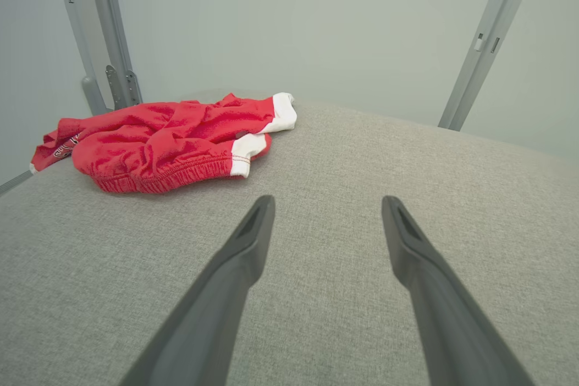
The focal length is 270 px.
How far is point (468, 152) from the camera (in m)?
0.368
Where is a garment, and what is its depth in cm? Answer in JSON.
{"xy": [171, 141], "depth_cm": 21.6}
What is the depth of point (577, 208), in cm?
29.4
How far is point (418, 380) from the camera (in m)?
0.153
